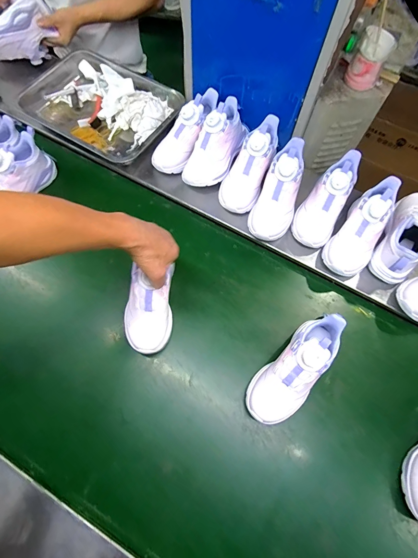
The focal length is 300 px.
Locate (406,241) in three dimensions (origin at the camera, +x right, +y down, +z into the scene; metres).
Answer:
(0.398, -0.076, 0.598)

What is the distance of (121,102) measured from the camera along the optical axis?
0.712 meters

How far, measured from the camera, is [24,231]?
285mm

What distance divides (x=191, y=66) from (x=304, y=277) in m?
0.538

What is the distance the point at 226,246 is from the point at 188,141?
24.9cm

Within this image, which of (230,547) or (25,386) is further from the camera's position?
(25,386)

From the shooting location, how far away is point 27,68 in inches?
32.72

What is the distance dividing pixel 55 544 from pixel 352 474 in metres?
0.487

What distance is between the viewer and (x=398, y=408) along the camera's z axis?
55.3 cm

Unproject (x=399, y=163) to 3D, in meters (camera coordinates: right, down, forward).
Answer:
(0.797, -0.480, 1.237)

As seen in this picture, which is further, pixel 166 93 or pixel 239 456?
pixel 166 93

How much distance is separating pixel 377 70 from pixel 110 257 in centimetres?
65.0

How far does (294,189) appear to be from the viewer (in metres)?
0.611

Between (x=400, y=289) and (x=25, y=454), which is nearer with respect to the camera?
(x=25, y=454)

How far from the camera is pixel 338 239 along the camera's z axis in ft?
1.956

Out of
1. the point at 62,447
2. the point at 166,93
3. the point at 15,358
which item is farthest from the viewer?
the point at 166,93

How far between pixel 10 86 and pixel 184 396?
3.132 ft

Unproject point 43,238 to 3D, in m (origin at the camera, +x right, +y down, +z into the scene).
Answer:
(-0.168, -0.041, 0.301)

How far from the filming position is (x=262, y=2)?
488 mm

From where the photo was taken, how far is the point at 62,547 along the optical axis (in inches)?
17.69

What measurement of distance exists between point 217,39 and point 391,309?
25.24 inches

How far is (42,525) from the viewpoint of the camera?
462 millimetres

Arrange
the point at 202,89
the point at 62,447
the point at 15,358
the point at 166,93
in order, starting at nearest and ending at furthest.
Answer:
1. the point at 62,447
2. the point at 15,358
3. the point at 202,89
4. the point at 166,93
